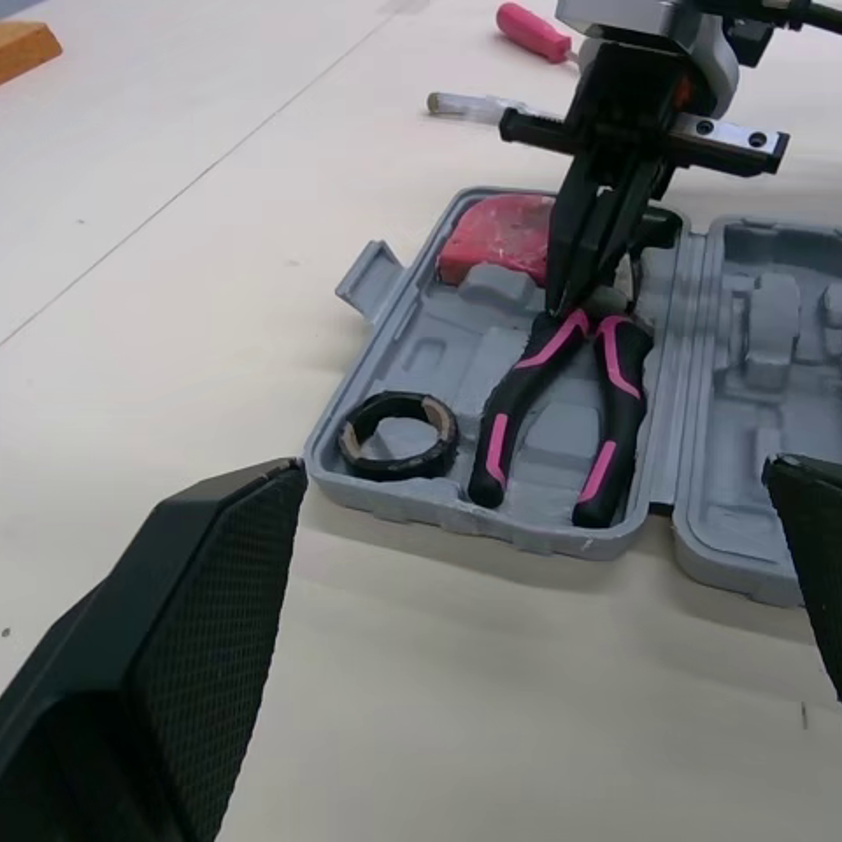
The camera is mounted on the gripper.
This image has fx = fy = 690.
What's the black tape roll's width? [centimetres]
4.3

Q: distance between the tool case @ x=753, y=306 and the black tape roll @ x=434, y=463? [centimetres]
15.1

Of the black tape roll and the tool case, which has the smaller depth?
black tape roll

What depth would a depth sensor at the camera report for the pliers? [centimetres]
27.4

